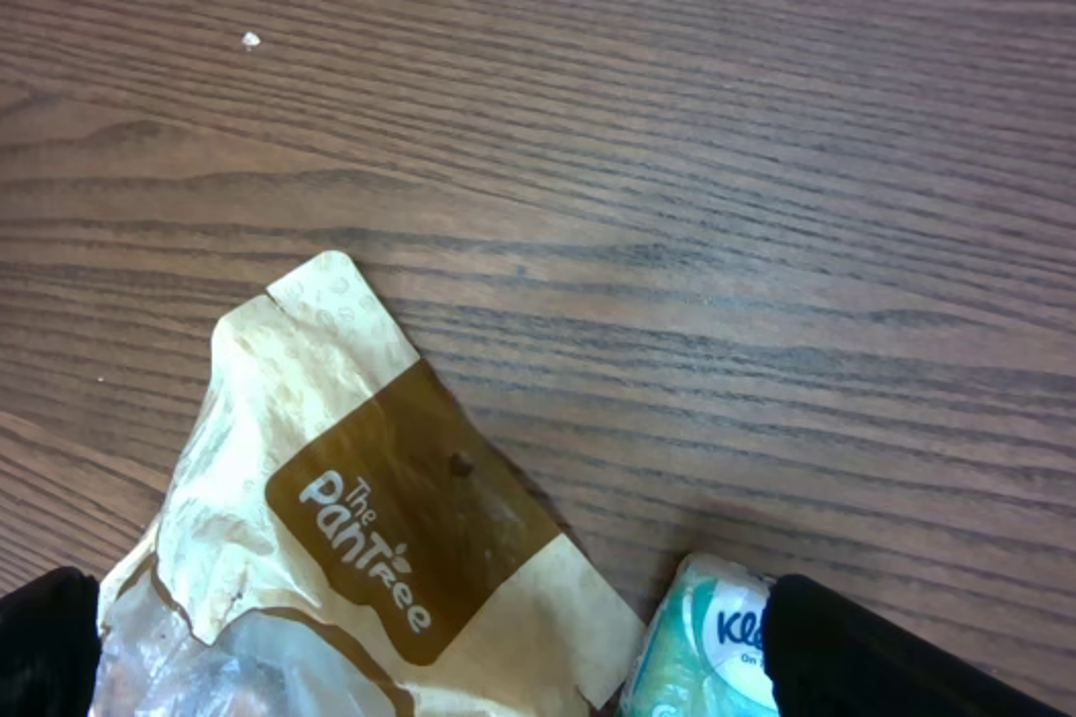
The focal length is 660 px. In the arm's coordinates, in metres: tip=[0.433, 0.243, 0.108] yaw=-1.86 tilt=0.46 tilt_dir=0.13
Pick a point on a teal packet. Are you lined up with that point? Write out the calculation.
Teal packet: at (700, 691)
Going straight down, the gripper lands at: (516, 474)
Gap right in the image ~ 0.051 m
Gap up in the image ~ -0.051 m
Image right, in the arm's axes = (cos(yaw), sin(yaw)) = (cos(-1.86), sin(-1.86)) = (-0.285, -0.958)
Image up, in the arm's axes = (-sin(yaw), cos(yaw)) = (0.958, -0.285)
Move = gap right * image right + gap up * image up = 0.051 * (-0.285, -0.958) + (-0.051) * (0.958, -0.285) = (-0.063, -0.034) m
New position = tip + move = (0.433, 0.243) + (-0.063, -0.034) = (0.370, 0.209) m
Length of the move = sqrt((-0.063)**2 + (-0.034)**2) = 0.072 m
Lined up (within 0.02 m)? 0.072 >= 0.02, so no
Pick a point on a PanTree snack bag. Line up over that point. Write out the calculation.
PanTree snack bag: at (351, 591)
Going straight down, the gripper lands at: (516, 474)
Gap right in the image ~ -0.041 m
Gap up in the image ~ -0.027 m
Image right, in the arm's axes = (cos(yaw), sin(yaw)) = (cos(-1.86), sin(-1.86)) = (-0.285, -0.958)
Image up, in the arm's axes = (-sin(yaw), cos(yaw)) = (0.958, -0.285)
Move = gap right * image right + gap up * image up = -0.041 * (-0.285, -0.958) + (-0.027) * (0.958, -0.285) = (-0.014, 0.047) m
New position = tip + move = (0.433, 0.243) + (-0.014, 0.047) = (0.419, 0.290) m
Length of the move = sqrt((-0.014)**2 + 0.047**2) = 0.049 m
Lined up already (within 0.02 m)? 0.049 >= 0.02, so no
